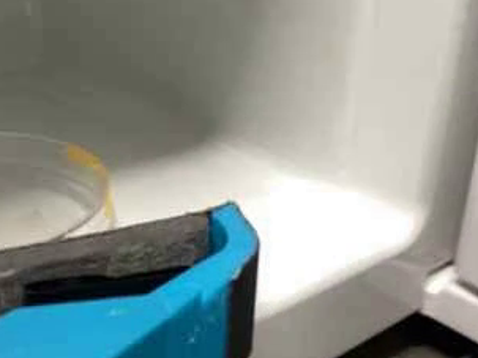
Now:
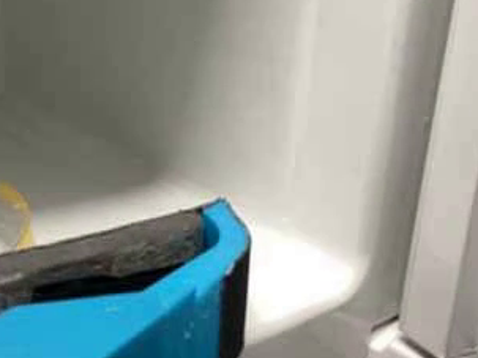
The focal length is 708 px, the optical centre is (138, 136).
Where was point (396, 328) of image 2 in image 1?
[452, 272]
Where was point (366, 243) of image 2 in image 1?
[425, 192]
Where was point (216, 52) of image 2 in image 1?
[272, 15]
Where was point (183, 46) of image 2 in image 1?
[236, 10]
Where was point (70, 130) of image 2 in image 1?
[116, 94]
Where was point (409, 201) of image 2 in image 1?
[468, 152]
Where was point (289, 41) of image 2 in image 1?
[349, 2]
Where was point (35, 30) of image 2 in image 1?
out of view
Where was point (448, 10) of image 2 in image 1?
out of view
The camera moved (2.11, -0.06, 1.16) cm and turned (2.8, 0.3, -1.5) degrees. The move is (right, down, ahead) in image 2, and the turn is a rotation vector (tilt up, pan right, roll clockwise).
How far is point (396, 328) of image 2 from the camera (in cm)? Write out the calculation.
Same point in image 1: (452, 272)
Lens distortion: small
Without the rotation = (452, 272) rotated by (-2.8, -0.3, 1.5) degrees = (447, 316)
Disparity in x = 447 - 396 = 51 px
Pixels from centre = 447 - 138 = 309 px
Depth = (focal length · move right - pixels from centre · move ahead) / disparity = (708 · 2.11 - 309 · 1.16) / 51 = (1493.88 - 358.44) / 51 = 1135.44 / 51 = 22.3 cm
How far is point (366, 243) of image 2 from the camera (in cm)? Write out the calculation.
Same point in image 1: (425, 192)
Lens distortion: small
Without the rotation = (425, 192) rotated by (-2.8, -0.3, 1.5) degrees = (420, 234)
Disparity in x = 420 - 366 = 54 px
Pixels from centre = 420 - 138 = 282 px
Depth = (focal length · move right - pixels from centre · move ahead) / disparity = (708 · 2.11 - 282 · 1.16) / 54 = (1493.88 - 327.12) / 54 = 1166.76 / 54 = 21.6 cm
